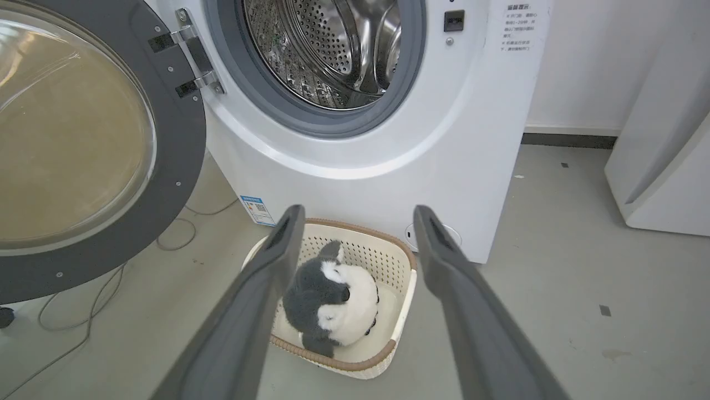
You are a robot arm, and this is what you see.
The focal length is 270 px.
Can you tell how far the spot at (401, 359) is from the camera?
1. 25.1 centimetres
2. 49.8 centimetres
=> 2
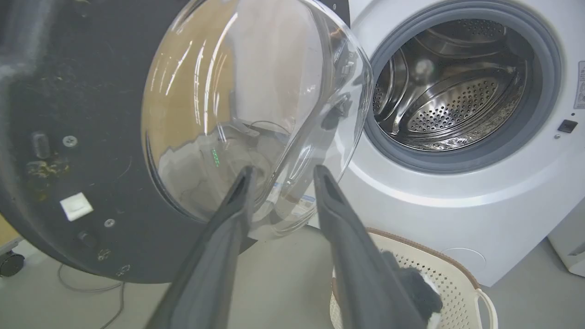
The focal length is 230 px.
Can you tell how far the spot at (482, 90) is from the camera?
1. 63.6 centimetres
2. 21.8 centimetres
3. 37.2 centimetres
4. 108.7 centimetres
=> 1
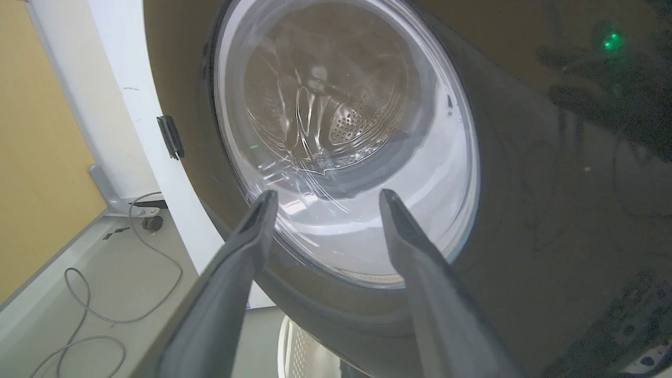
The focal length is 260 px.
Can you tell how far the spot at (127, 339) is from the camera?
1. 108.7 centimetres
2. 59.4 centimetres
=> 2
